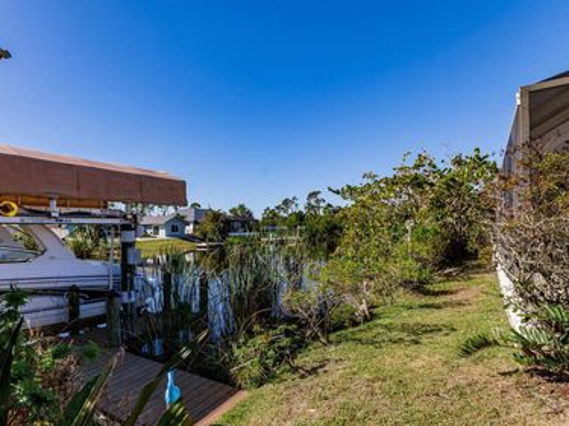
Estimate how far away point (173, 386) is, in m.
2.676
